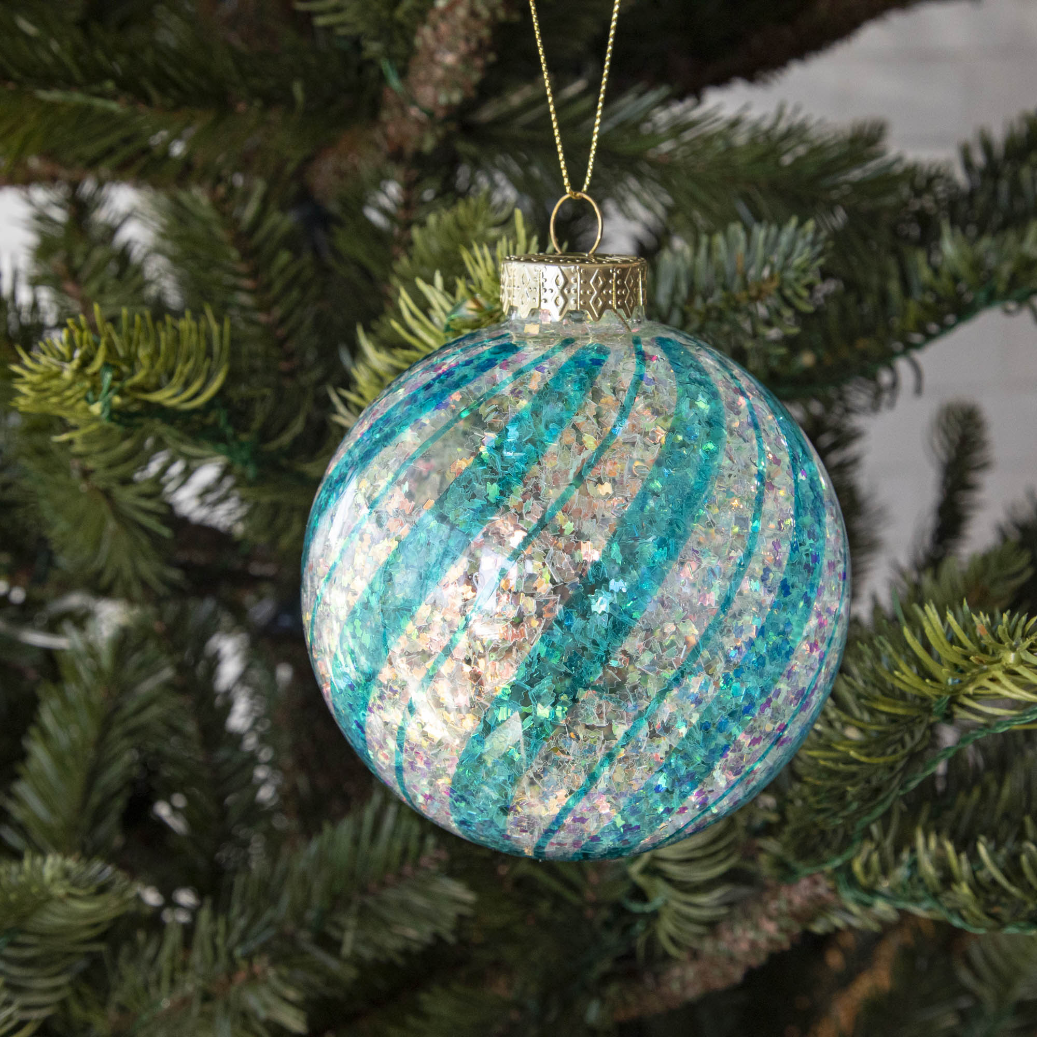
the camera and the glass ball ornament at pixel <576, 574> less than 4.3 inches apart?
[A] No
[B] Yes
A

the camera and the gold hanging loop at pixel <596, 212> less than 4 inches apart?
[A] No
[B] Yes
A

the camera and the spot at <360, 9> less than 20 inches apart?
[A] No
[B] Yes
B

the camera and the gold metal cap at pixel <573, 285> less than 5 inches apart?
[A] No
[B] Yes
A

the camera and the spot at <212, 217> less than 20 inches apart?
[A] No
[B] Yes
B

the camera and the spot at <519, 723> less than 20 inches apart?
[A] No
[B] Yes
B

